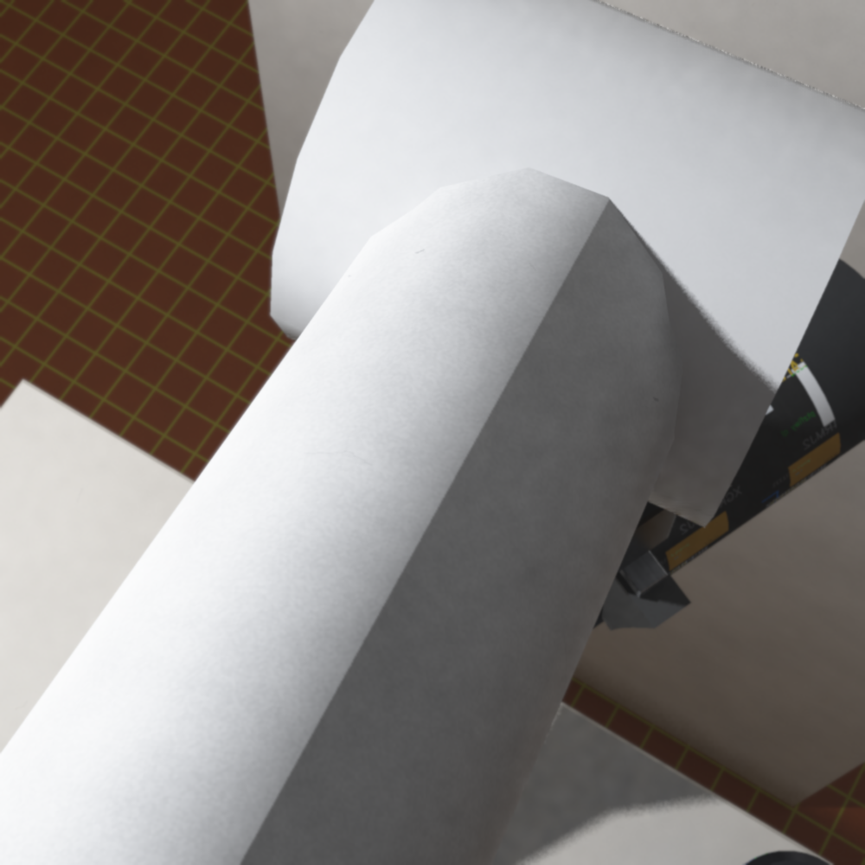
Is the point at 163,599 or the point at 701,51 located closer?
the point at 163,599

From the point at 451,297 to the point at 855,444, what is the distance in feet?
1.203

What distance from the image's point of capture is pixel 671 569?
58.9 centimetres

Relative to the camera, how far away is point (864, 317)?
23.01 inches

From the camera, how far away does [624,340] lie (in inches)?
11.25

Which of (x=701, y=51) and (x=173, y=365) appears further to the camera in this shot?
(x=173, y=365)

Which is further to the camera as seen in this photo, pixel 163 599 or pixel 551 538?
pixel 551 538

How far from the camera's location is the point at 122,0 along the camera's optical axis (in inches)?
72.58

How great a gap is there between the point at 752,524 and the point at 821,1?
0.485 meters

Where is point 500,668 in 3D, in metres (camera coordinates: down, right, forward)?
(0.036, 0.010, 0.241)

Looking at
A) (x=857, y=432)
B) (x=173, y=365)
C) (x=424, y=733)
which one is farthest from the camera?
(x=173, y=365)

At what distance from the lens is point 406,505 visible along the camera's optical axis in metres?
0.243

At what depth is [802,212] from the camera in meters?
0.298

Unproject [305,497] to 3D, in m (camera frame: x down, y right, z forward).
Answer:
(0.010, -0.020, 0.243)

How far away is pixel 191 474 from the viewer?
1.625 metres

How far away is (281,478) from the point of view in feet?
0.815

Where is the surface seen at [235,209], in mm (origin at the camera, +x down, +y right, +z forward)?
(-249, -220, 1742)

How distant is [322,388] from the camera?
0.868ft

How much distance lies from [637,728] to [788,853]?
991mm

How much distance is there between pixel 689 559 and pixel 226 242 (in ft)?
3.964

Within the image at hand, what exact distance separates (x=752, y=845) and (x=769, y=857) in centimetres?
13.5

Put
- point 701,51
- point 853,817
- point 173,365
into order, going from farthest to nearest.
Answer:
point 173,365 > point 853,817 > point 701,51

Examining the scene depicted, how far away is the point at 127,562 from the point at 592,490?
1.614 feet
